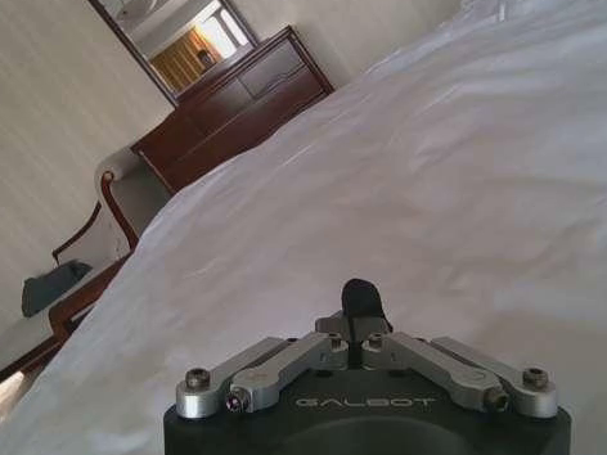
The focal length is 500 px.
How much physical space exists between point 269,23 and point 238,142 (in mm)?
815

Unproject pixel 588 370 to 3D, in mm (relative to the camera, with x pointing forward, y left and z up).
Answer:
(207, -119, -60)

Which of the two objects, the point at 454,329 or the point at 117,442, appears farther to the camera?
the point at 117,442

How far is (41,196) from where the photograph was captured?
356.1 cm

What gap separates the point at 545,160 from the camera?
351 mm

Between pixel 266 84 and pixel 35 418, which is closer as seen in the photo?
pixel 35 418

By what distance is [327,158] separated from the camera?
0.736m

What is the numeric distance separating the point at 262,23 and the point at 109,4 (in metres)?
0.931

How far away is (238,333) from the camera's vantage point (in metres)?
0.432

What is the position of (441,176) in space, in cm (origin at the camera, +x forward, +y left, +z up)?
(43.5, -12.1, 4.4)

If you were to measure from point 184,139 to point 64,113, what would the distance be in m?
1.014

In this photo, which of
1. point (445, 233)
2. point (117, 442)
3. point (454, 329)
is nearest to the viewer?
point (454, 329)

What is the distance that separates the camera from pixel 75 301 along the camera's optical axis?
162.4 cm

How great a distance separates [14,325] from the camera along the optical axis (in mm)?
3619

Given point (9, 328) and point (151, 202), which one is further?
point (9, 328)

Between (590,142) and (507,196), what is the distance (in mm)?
66

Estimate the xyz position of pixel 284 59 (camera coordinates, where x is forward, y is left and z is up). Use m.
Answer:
(2.742, 0.101, 0.920)

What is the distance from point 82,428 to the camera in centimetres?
45.4

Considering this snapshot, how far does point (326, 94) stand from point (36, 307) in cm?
236.0

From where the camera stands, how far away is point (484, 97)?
0.509 metres

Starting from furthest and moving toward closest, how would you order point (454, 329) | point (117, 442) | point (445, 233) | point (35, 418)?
1. point (35, 418)
2. point (117, 442)
3. point (445, 233)
4. point (454, 329)

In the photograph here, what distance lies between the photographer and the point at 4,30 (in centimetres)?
316.6

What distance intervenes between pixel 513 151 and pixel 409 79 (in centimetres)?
44.5
